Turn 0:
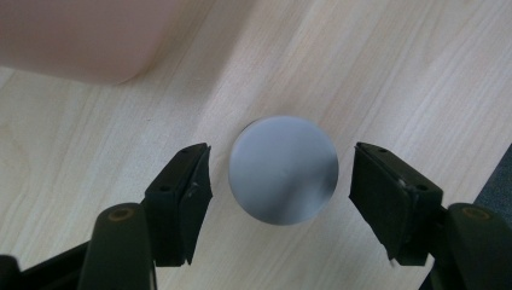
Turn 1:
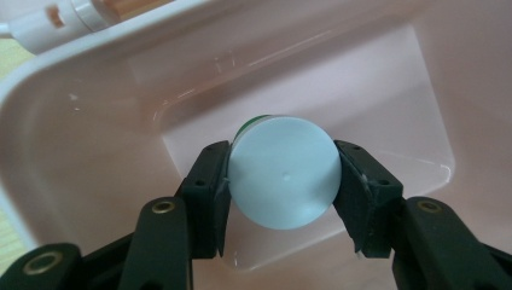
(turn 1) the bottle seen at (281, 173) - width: 4.0 cm
